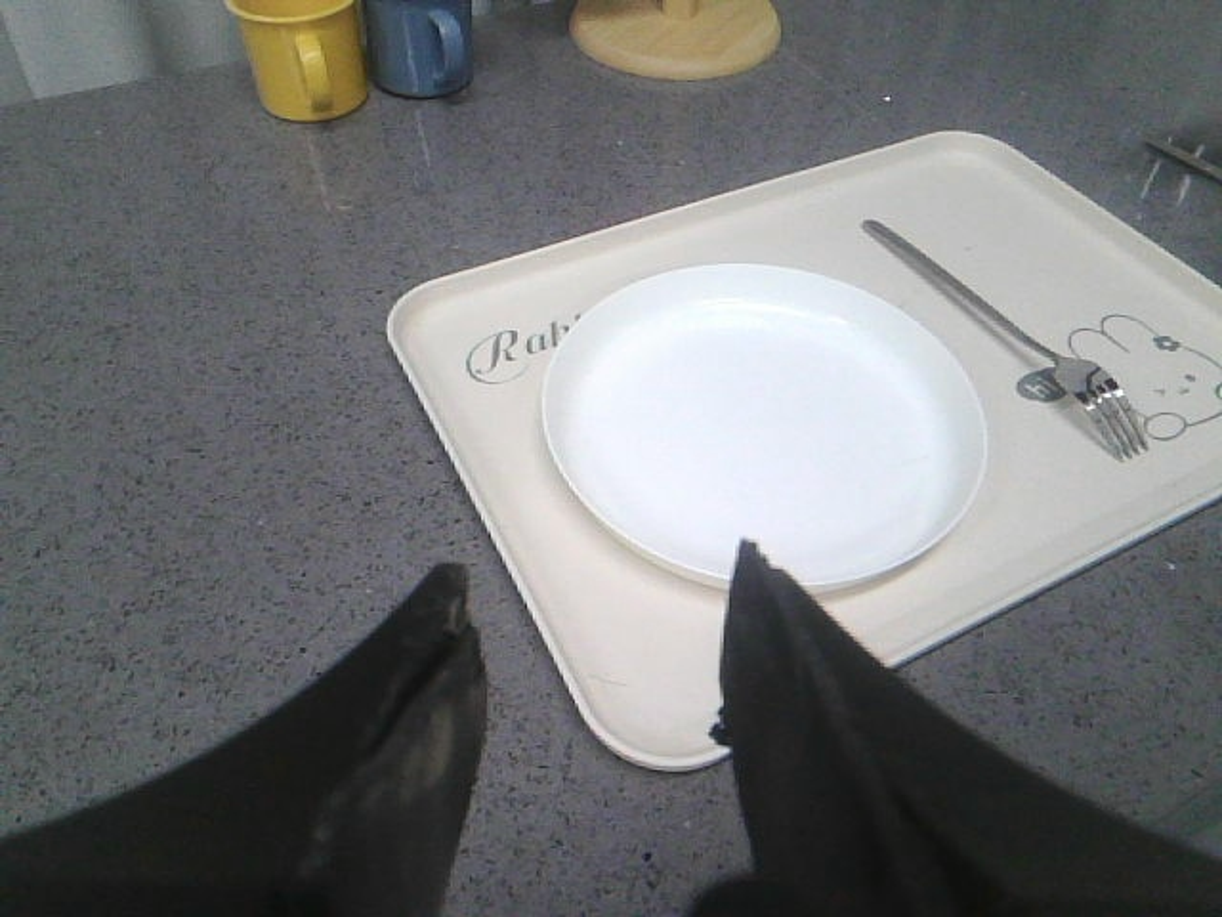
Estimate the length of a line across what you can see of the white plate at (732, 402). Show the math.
True size: about 18.3 cm
Edge pixels: (542, 417), (985, 432)
Size in the image = sqrt((985 - 542)^2 + (432 - 417)^2) = 443 px
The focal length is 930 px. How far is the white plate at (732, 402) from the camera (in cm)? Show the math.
Distance = focal length * true size / size in the image = 930 * 18.3 / 443 = 38.4 cm
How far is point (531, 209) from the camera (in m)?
0.519
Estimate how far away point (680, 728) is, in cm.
31.4
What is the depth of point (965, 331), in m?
0.453
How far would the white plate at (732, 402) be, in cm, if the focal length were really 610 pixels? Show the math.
Distance = focal length * true size / size in the image = 610 * 18.3 / 443 = 25.2 cm
